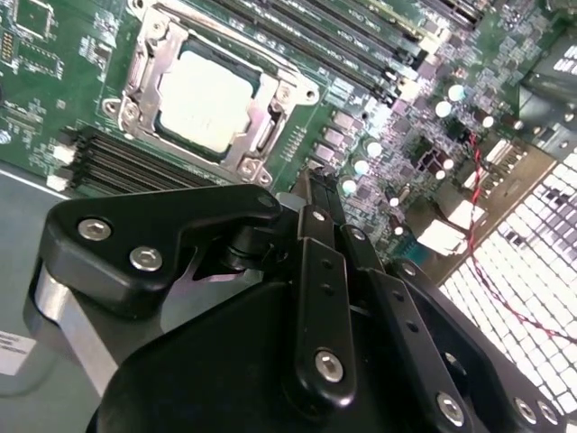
Given the surface at (165, 162) and the cpu cover at (145, 64), return the one farther from the camera.
the surface at (165, 162)
Can you estimate how far the cpu cover at (145, 64) is from the surface at (325, 27)? Round it.
about 4 inches
Which one's nearer, the surface at (401, 201) or the surface at (123, 254)?
the surface at (123, 254)
For this image, determine the depth of the surface at (319, 159). Round it.
about 8 inches
Could you estimate how far the surface at (141, 65) is from the camera? Round it.
about 7 inches
Kindly provide the distance between the surface at (165, 162) and the surface at (319, 159). Round it.
about 4 inches
camera to the surface at (325, 27) distance pls
Round it.
about 7 inches
What's the depth of the surface at (535, 167) in this frame? Round it.
about 7 inches
